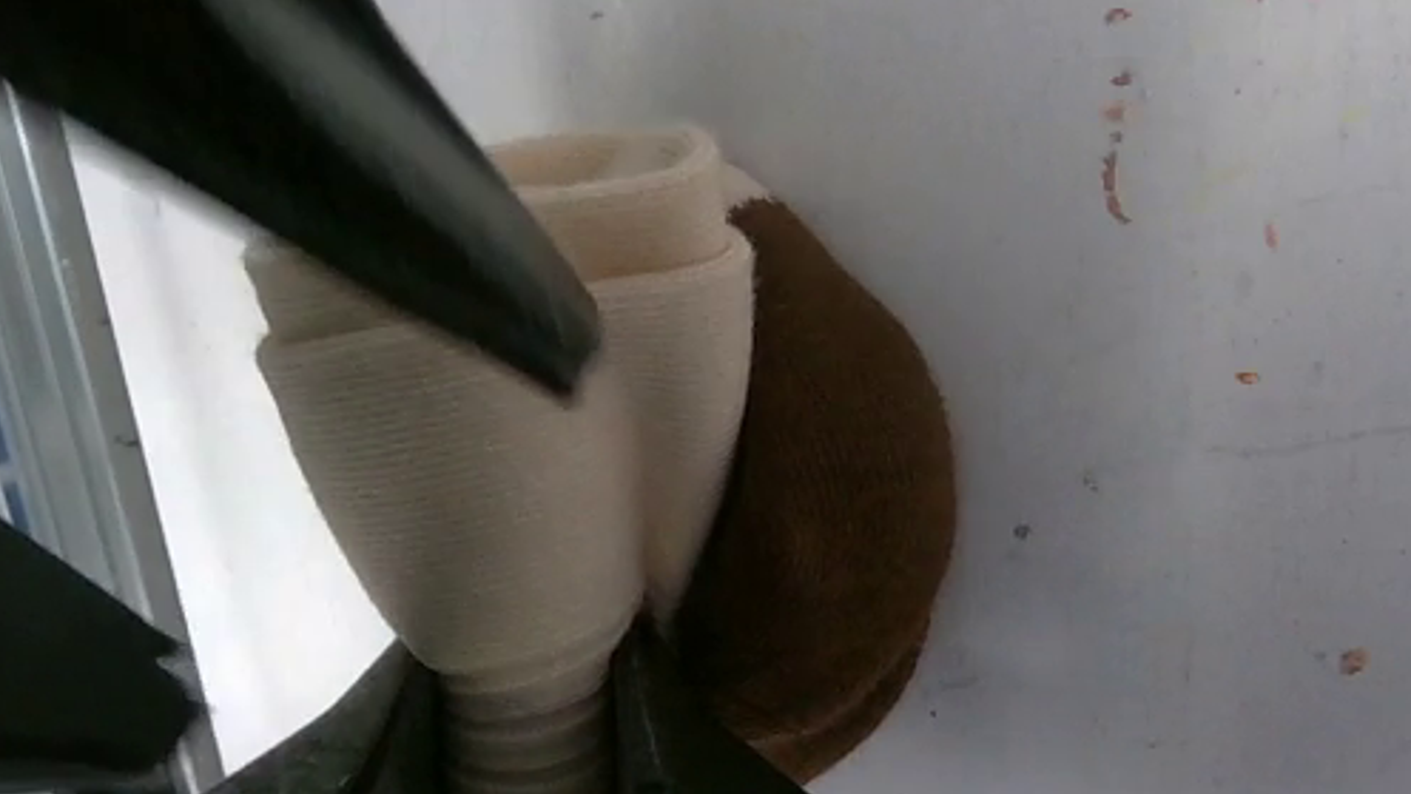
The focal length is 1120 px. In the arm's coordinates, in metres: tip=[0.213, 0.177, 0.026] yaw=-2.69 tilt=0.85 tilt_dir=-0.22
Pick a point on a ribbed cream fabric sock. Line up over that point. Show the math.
Ribbed cream fabric sock: at (504, 522)
Spot straight below the gripper: (630, 591)
Error right in the image ≈ 0.017 m (measured in the arm's xy plane; from this camera angle, the point appears left of the landing spot)
Error up in the image ≈ 0.028 m
Image right, in the arm's axes = (cos(yaw), sin(yaw)) = (cos(-2.69), sin(-2.69)) = (-0.900, -0.436)
Image up, in the arm's axes = (-sin(yaw), cos(yaw)) = (0.436, -0.900)
Move = error right × image right + error up × image up = 0.017 × (-0.900, -0.436) + 0.028 × (0.436, -0.900) = (-0.003, -0.033) m
Target = tip + move = (0.213, 0.177) + (-0.003, -0.033) = (0.210, 0.144) m
Length of the move = √((-0.003)² + (-0.033)²) = 0.033 m
Lined up already (within 0.02 m)? 0.033 ≥ 0.02, so no
